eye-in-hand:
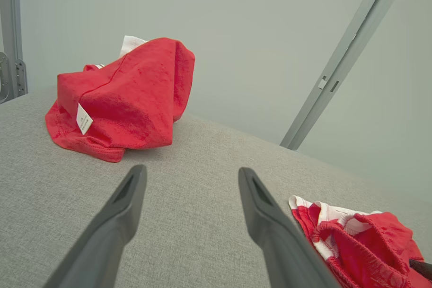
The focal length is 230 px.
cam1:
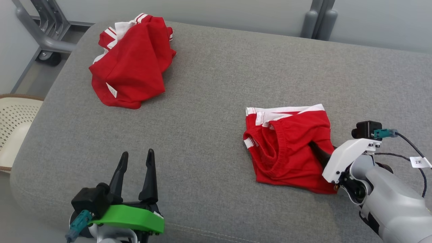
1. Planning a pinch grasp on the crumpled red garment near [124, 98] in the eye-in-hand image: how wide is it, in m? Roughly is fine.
About 0.16 metres.
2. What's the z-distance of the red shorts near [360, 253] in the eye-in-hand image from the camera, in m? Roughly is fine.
Depth: 0.21 metres.
